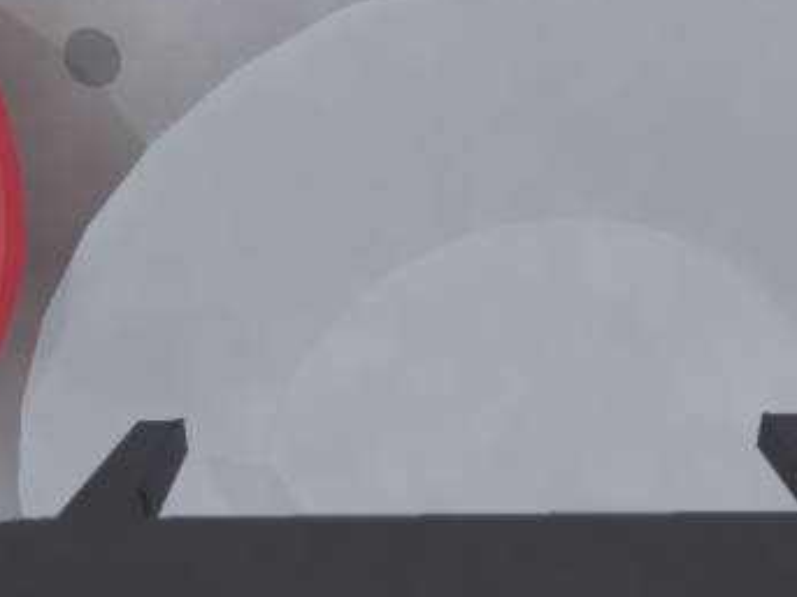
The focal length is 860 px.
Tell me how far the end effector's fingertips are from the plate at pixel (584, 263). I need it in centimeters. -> 3.8 centimeters.
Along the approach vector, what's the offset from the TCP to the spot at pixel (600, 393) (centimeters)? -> 1.8 centimeters.
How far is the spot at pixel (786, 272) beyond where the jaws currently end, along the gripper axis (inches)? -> 0.7 inches.
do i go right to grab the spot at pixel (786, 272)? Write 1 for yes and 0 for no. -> 1
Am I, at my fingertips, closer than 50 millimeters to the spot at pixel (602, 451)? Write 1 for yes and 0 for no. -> 1
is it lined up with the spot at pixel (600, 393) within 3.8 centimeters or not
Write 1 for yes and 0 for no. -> 1
